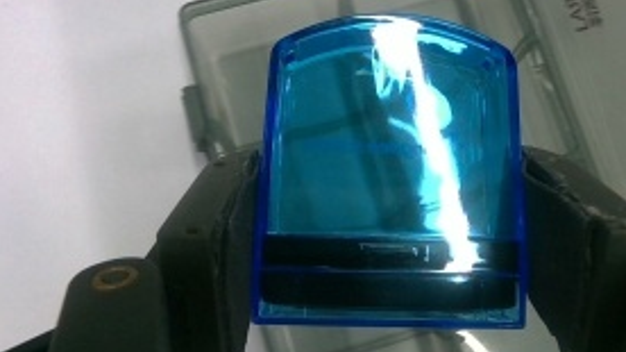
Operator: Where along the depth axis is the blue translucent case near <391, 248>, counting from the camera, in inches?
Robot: 3.4 inches.
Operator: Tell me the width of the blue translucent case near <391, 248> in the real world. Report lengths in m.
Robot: 0.047 metres.
